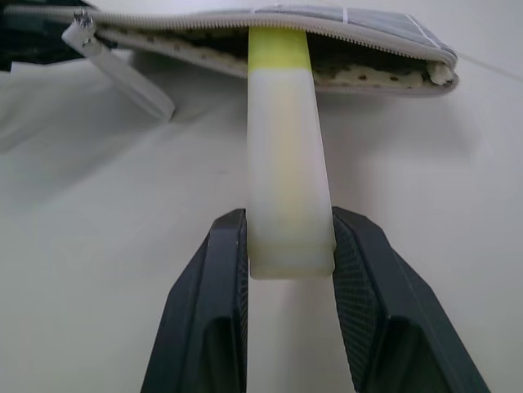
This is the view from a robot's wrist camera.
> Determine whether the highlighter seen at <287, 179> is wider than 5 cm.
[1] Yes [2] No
2
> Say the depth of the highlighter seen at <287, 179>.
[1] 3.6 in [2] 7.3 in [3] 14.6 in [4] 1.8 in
1
